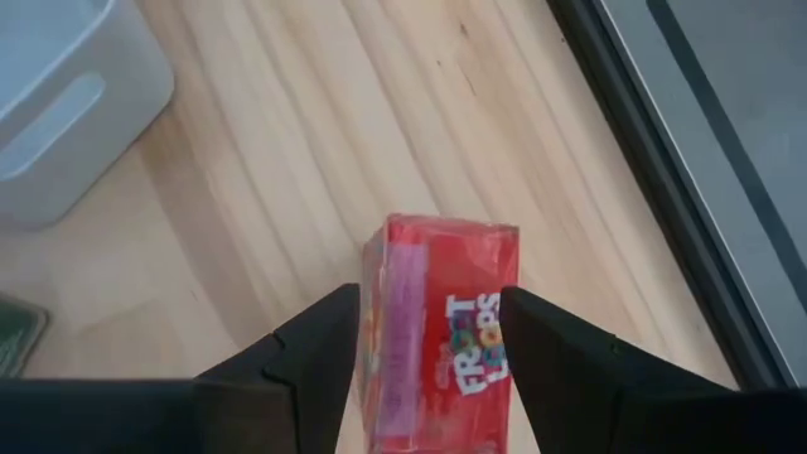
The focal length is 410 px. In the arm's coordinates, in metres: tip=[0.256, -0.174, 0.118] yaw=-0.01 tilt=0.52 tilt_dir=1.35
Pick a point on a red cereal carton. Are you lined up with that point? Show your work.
Red cereal carton: at (441, 328)
Going straight down, the gripper lands at: (433, 298)
Gap right in the image ≈ 0.003 m
Gap up in the image ≈ -0.008 m
Image right, in the arm's axes = (cos(yaw), sin(yaw)) = (cos(-0.01), sin(-0.01)) = (1.000, -0.010)
Image up, in the arm's axes = (-sin(yaw), cos(yaw)) = (0.010, 1.000)
Move = gap right · image right + gap up · image up = 0.003 · (1.000, -0.010) + (-0.008) · (0.010, 1.000) = (0.003, -0.008) m
Goal = tip + move = (0.256, -0.174) + (0.003, -0.008) = (0.259, -0.182) m
Distance to move = √(0.003² + (-0.008)²) = 0.009 m
Lined up (within 0.02 m)? 0.009 < 0.02, so yes
